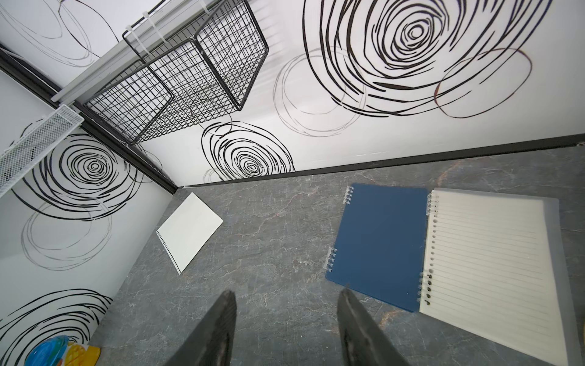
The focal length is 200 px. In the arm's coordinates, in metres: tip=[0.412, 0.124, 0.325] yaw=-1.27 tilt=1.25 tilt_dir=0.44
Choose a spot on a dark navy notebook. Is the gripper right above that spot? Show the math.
Dark navy notebook: at (376, 261)
Going straight down, the gripper lands at: (369, 361)
Error right in the image ≈ 0.048 m
Error up in the image ≈ 0.132 m
Image right, in the arm's axes = (cos(yaw), sin(yaw)) = (cos(-1.27), sin(-1.27)) = (0.296, -0.955)
Image up, in the arm's axes = (-sin(yaw), cos(yaw)) = (0.955, 0.296)
Move = error right · image right + error up · image up = 0.048 · (0.296, -0.955) + 0.132 · (0.955, 0.296) = (0.140, -0.007) m
Target = tip + move = (0.412, 0.124) + (0.140, -0.007) = (0.552, 0.117) m
Distance to move = √(0.140² + (-0.007)²) = 0.140 m
Lined up (within 0.02 m)? 0.140 ≥ 0.02, so no
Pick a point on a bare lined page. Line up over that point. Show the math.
Bare lined page: at (488, 276)
Going straight down, the gripper lands at: (369, 361)
Error right in the image ≈ 0.191 m
Error up in the image ≈ 0.084 m
Image right, in the arm's axes = (cos(yaw), sin(yaw)) = (cos(-1.27), sin(-1.27)) = (0.296, -0.955)
Image up, in the arm's axes = (-sin(yaw), cos(yaw)) = (0.955, 0.296)
Move = error right · image right + error up · image up = 0.191 · (0.296, -0.955) + 0.084 · (0.955, 0.296) = (0.137, -0.158) m
Target = tip + move = (0.412, 0.124) + (0.137, -0.158) = (0.549, -0.034) m
Distance to move = √(0.137² + (-0.158)²) = 0.209 m
Lined up to begin with (within 0.02 m)? 0.209 ≥ 0.02, so no
